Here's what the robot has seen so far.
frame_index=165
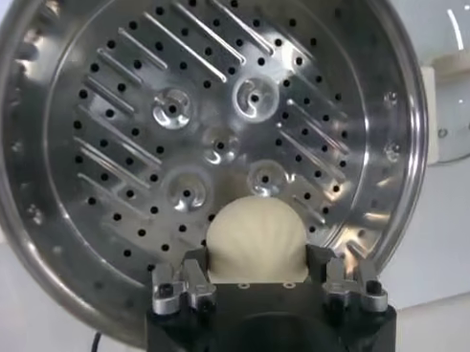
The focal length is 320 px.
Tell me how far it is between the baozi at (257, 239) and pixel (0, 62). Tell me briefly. Best guess: 19.1 cm.
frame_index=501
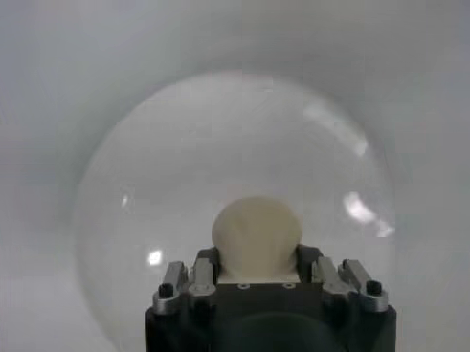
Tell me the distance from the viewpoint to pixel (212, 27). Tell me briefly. Close to 31.5 cm.
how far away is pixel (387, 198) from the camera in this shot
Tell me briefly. Around 32.5 cm.
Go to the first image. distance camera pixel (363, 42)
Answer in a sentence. The camera is 24.6 cm from pixel (363, 42).
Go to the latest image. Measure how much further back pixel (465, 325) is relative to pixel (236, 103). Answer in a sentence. Depth difference is 4.7 cm.
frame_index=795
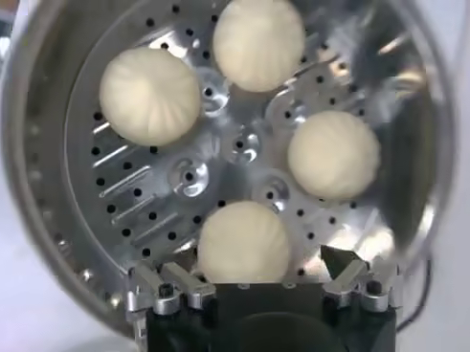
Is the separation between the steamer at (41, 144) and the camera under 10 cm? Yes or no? no
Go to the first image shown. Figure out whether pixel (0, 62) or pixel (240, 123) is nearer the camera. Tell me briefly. Pixel (0, 62).
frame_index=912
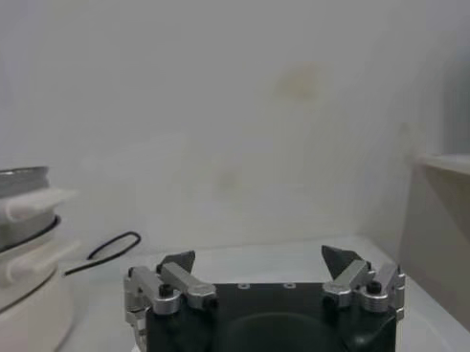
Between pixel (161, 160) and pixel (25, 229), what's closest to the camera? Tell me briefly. Pixel (25, 229), it seems.
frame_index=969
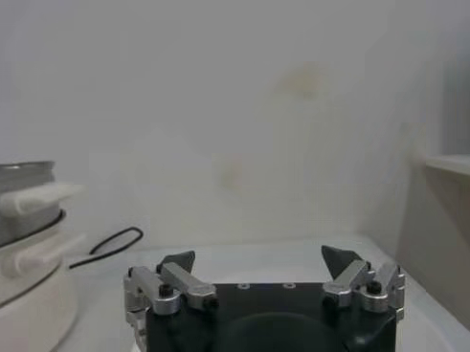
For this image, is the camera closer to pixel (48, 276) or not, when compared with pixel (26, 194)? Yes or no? no
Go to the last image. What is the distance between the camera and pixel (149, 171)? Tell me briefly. Maybe 66.1 cm.
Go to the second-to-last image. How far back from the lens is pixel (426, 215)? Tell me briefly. About 65.7 cm from the camera.
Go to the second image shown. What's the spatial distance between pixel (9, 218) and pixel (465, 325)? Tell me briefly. 50.1 cm
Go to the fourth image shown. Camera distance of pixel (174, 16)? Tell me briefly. 61.2 cm, roughly.
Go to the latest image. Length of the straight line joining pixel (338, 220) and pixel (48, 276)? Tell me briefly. Best guess: 53.2 cm.
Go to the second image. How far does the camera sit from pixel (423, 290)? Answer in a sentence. I'd estimate 34.3 cm.
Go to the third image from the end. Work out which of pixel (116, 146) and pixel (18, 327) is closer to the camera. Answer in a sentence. The closer one is pixel (116, 146).
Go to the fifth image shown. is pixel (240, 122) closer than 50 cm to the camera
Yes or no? no
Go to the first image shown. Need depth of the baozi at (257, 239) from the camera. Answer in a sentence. That's 22.4 cm.
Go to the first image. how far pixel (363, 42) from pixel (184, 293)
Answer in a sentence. It's about 22.5 cm.
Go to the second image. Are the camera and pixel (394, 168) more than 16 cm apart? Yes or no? yes
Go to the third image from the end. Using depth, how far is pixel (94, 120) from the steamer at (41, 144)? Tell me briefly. Around 4.9 cm.
